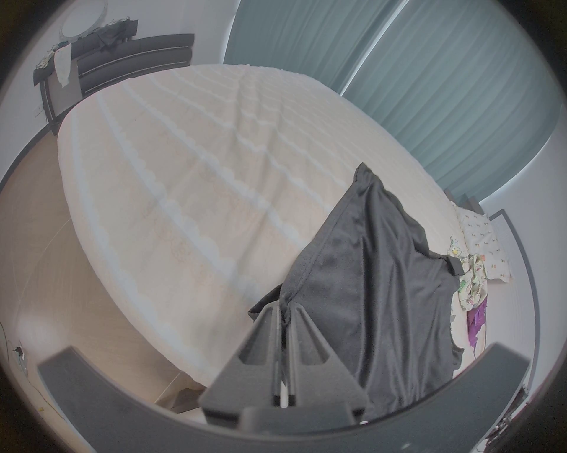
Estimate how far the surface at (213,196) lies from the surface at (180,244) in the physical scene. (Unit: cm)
6.2 centimetres
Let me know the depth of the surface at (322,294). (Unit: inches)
5.5 inches
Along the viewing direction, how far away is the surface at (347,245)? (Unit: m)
0.183 metres
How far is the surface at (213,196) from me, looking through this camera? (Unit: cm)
15.7 centimetres
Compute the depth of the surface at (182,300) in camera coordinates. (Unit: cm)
10.5 centimetres
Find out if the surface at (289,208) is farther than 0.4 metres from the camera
nope
